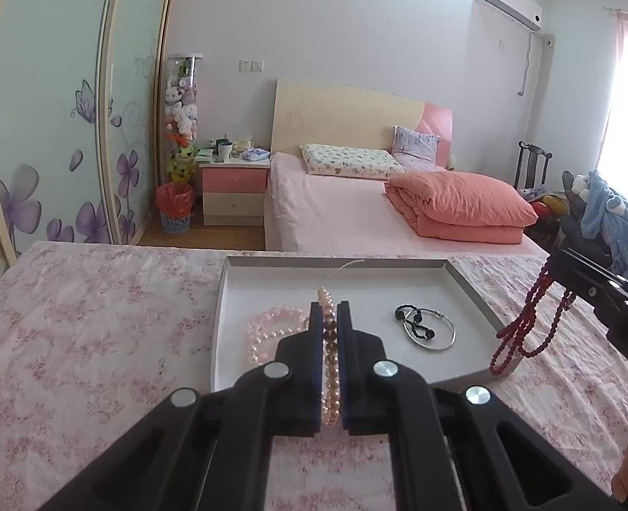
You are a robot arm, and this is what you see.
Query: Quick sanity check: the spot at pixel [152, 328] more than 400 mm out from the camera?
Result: no
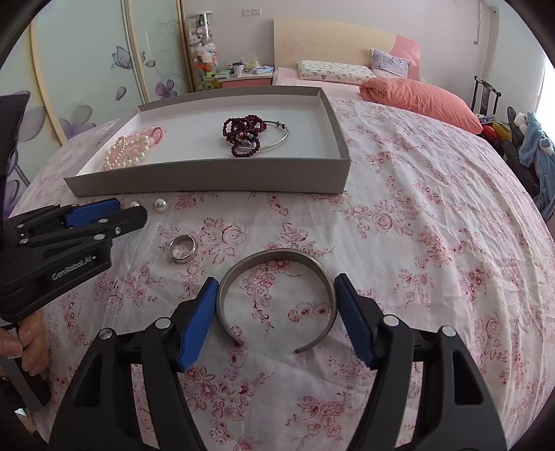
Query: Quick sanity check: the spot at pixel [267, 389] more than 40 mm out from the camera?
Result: yes
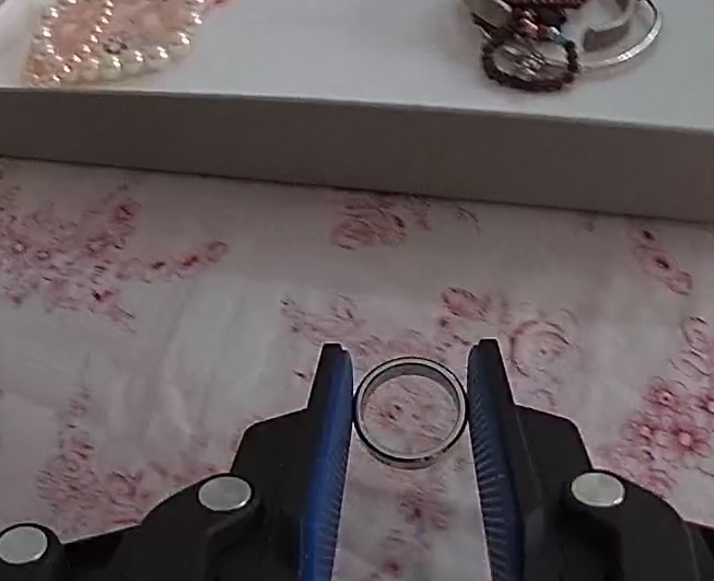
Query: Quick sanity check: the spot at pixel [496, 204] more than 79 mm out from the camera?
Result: yes
